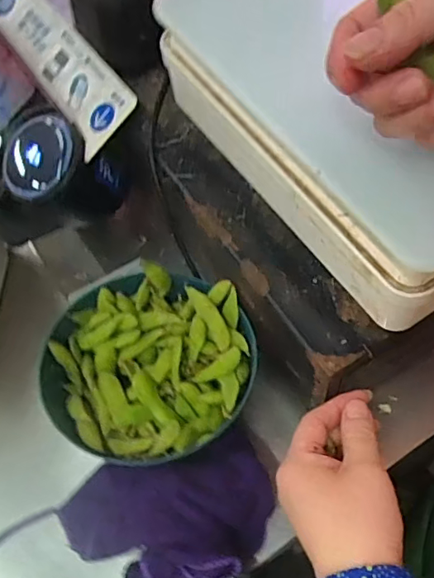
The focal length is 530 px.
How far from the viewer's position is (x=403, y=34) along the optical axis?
23.0 centimetres

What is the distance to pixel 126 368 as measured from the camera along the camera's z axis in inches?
16.07

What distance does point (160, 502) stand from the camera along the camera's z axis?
1.095 ft

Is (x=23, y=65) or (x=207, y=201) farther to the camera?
(x=23, y=65)

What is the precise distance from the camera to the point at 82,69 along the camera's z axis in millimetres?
491

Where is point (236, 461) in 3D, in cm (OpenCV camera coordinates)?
(1.4, 12.2, 35.9)

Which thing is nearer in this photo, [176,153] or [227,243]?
[227,243]

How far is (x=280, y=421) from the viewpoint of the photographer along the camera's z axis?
1.372 feet

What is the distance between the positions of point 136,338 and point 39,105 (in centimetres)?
21.4

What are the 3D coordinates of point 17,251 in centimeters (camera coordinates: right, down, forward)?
(-18.9, -3.2, 54.9)

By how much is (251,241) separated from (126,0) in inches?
8.62

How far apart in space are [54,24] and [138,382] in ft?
1.11

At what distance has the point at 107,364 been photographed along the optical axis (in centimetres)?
40.8

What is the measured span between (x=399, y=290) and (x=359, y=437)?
0.09 m

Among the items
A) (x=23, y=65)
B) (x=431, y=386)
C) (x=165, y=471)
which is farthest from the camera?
(x=23, y=65)

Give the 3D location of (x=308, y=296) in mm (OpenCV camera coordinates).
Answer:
(63, 6, 358)

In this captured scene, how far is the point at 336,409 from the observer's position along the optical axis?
32.3cm

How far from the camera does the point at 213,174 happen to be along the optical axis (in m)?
0.42

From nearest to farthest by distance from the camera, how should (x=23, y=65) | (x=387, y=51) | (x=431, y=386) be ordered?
1. (x=387, y=51)
2. (x=431, y=386)
3. (x=23, y=65)

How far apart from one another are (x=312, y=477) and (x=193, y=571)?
0.396 feet

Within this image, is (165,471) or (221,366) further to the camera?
(221,366)

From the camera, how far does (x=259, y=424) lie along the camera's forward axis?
41.3cm

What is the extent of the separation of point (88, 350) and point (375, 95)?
0.907 ft
